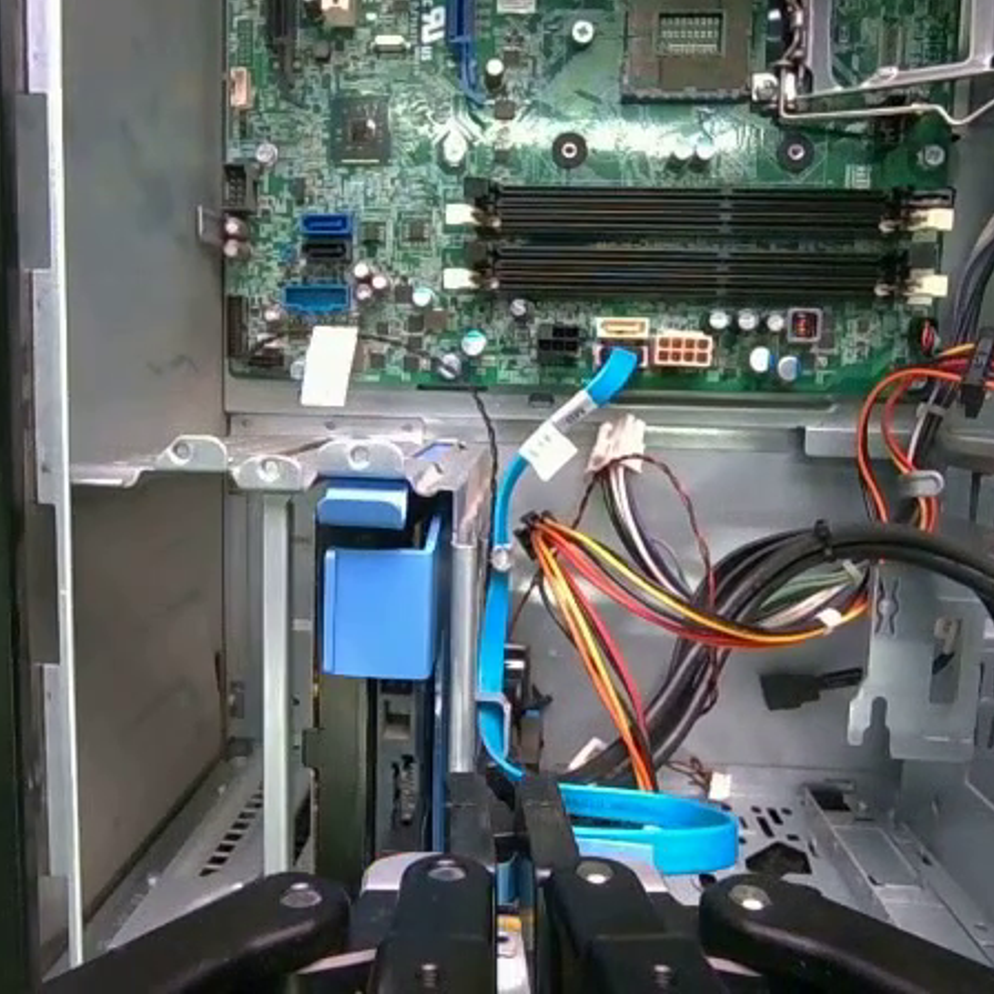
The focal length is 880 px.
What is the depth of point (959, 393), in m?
0.26
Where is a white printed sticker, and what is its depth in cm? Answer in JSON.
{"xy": [329, 360], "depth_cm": 25.3}
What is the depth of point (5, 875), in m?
0.17
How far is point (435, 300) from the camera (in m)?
0.31
